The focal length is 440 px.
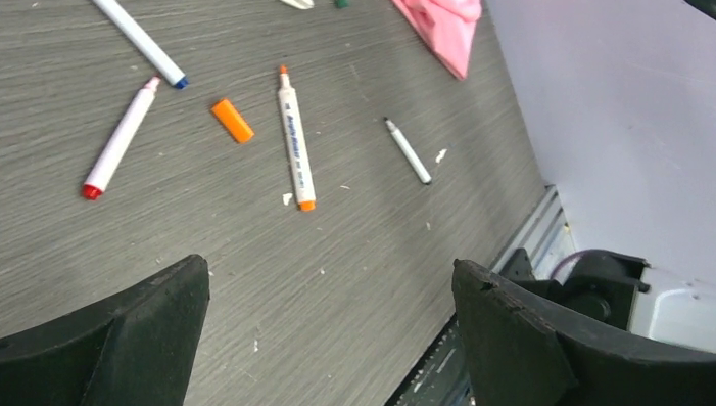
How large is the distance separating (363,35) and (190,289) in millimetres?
360

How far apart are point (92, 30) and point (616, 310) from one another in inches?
18.86

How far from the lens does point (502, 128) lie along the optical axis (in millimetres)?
641

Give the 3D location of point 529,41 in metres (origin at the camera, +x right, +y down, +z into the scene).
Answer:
(0.261, -0.246, 0.688)

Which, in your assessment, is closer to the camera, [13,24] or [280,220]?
[13,24]

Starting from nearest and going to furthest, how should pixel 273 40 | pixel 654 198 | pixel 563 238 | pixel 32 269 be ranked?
pixel 32 269 < pixel 273 40 < pixel 654 198 < pixel 563 238

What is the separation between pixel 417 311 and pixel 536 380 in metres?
0.341

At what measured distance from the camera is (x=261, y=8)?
1.105 feet

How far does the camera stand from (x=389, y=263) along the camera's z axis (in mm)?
402

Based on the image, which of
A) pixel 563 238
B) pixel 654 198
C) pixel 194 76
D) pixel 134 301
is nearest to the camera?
pixel 134 301

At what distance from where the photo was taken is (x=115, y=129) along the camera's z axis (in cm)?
24.0

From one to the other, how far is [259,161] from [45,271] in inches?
5.86

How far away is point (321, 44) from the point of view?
381 mm

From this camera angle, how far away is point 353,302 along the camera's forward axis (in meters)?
0.359

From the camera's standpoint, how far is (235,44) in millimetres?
312

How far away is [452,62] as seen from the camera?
1.765 ft

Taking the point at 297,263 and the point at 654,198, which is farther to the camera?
the point at 654,198

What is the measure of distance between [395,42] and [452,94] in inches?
4.53

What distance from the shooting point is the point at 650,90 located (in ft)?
2.071

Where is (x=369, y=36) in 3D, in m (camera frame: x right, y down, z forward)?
(0.010, -0.163, 0.436)

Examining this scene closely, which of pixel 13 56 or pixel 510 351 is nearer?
pixel 510 351

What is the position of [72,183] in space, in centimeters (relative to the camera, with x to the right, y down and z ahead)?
(-14.7, -1.0, 21.9)

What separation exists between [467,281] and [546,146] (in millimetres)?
671
